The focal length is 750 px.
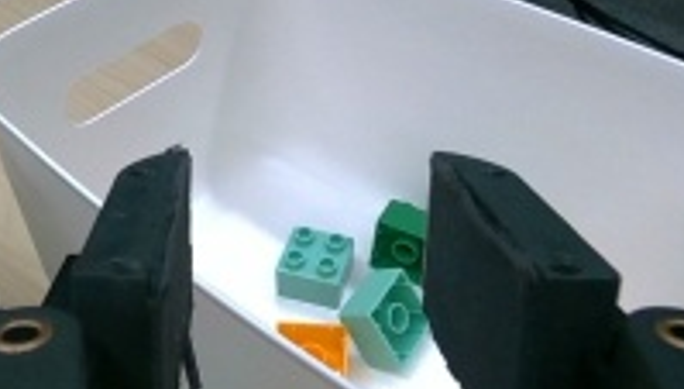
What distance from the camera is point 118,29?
32.3 centimetres

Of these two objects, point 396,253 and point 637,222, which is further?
point 396,253

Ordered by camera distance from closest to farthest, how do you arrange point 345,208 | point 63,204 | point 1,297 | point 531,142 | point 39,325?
1. point 39,325
2. point 63,204
3. point 531,142
4. point 1,297
5. point 345,208

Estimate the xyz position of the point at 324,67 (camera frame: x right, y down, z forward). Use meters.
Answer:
(-0.010, -0.066, 0.386)

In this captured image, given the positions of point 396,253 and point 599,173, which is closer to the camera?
point 599,173

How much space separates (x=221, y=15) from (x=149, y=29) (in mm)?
46

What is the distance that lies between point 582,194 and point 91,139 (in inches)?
8.62

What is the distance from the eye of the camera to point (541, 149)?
333 millimetres

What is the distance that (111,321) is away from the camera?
0.07 metres

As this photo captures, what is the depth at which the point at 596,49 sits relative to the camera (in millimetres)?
294

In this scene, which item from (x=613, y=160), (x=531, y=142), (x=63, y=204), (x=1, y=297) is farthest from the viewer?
(x=1, y=297)

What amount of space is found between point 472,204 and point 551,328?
19 mm

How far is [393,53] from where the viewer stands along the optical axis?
0.36m

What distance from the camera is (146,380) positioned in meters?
0.07

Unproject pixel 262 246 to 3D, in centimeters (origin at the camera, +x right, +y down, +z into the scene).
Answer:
(-4.3, 2.7, 39.9)

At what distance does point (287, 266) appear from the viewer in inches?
14.29

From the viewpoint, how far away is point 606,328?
0.08 metres

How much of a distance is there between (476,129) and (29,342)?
303mm

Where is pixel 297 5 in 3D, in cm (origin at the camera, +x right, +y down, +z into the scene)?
(-2.3, -9.5, 37.2)

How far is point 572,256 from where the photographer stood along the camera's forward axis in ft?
0.26

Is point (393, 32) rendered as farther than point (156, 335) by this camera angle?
Yes

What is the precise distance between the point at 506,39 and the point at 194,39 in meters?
0.30

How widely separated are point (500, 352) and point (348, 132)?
12.78 inches
